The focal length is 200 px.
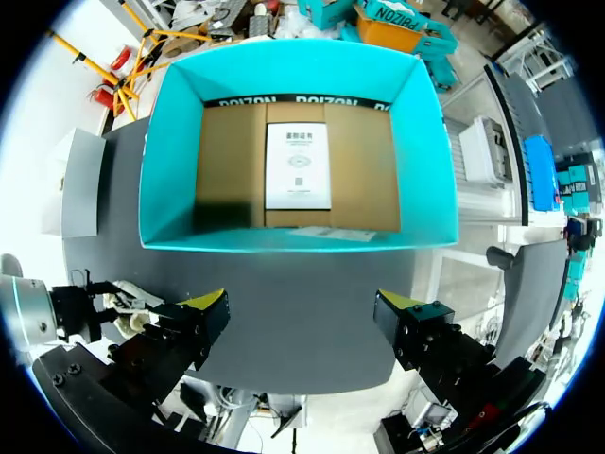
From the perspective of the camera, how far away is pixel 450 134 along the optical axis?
1001mm

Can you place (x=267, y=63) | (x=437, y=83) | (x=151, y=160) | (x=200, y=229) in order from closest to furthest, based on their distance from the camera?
(x=151, y=160) → (x=267, y=63) → (x=200, y=229) → (x=437, y=83)

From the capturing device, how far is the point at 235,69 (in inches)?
9.35

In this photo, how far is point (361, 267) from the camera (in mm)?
350

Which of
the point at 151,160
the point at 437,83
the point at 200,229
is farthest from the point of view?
the point at 437,83

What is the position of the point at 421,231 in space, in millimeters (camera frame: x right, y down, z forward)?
(184, 10, 280)

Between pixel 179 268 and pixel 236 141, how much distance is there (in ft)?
0.909

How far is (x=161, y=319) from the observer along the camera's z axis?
59 mm

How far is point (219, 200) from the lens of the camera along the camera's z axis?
0.341m

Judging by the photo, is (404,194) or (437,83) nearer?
(404,194)

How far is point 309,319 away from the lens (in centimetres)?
35.1

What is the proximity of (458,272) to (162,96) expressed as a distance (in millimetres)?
886

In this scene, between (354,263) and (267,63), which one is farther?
(354,263)

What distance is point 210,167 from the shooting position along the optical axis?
338mm

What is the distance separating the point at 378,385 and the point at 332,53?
69.2 cm

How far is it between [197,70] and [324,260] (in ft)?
1.321

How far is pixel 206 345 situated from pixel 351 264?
0.306 metres

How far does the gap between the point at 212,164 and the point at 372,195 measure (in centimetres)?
30.4

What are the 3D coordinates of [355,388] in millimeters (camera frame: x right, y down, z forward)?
(126, 404, 361)

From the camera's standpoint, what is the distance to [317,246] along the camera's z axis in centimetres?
20.2

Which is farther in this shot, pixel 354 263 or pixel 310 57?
pixel 354 263

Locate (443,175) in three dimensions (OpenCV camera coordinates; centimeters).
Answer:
(18.6, -6.6, 21.6)

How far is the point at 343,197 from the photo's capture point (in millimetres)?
346
